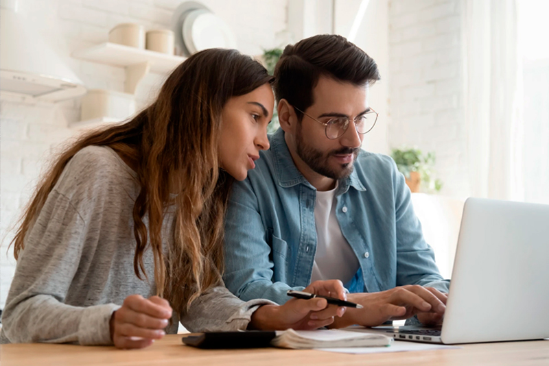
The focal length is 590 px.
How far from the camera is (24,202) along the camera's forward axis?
2963 mm

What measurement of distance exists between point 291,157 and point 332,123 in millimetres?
154

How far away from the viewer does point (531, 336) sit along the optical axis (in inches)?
43.9

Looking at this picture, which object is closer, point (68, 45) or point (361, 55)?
point (361, 55)

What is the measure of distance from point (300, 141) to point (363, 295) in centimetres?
59

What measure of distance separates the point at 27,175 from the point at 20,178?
0.03 m

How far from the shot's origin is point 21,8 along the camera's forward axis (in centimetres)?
296

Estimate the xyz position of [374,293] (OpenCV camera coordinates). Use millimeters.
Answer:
(212, 236, 1247)

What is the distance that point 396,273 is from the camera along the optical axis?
1665 mm

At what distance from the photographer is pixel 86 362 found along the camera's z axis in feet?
2.34

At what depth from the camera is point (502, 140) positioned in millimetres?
3535

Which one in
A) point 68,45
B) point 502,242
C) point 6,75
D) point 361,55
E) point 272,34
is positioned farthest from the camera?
point 272,34

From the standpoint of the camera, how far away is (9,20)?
104 inches

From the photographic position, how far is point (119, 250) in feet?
3.95

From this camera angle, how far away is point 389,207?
166cm

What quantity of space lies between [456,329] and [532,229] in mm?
231

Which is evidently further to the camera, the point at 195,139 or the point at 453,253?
the point at 453,253

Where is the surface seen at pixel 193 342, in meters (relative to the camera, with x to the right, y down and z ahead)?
(-0.12, 0.24, 0.87)

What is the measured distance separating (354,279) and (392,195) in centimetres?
26

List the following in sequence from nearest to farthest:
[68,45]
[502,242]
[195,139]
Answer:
[502,242] < [195,139] < [68,45]

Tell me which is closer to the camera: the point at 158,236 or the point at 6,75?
the point at 158,236

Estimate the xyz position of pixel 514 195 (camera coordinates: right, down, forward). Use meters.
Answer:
(1.42, 0.08, 3.47)

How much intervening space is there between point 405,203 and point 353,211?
0.58ft
